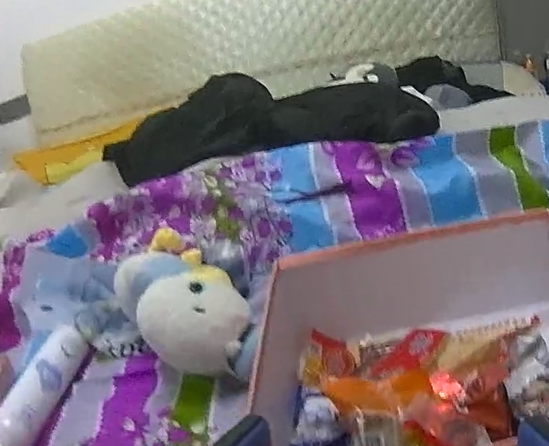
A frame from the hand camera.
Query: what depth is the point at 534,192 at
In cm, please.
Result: 80.8 cm
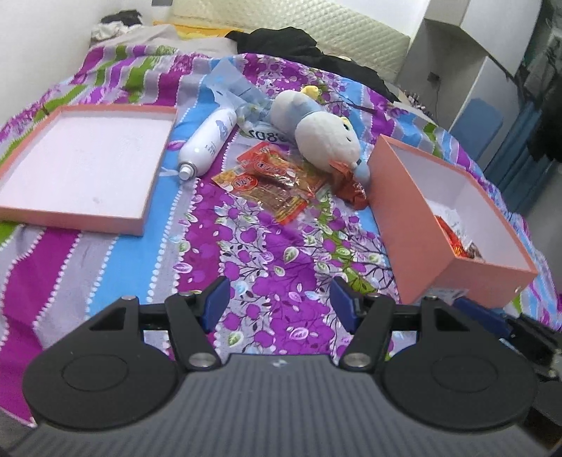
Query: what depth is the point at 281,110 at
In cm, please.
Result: 52.4 cm
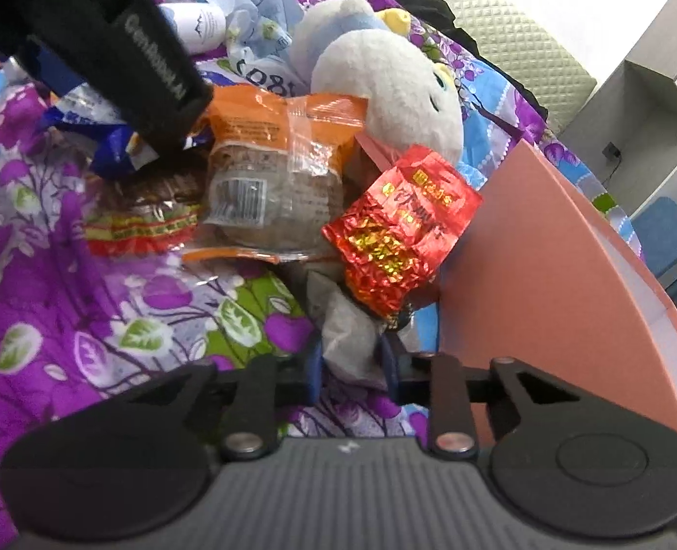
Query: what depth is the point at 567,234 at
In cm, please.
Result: 15.0 cm
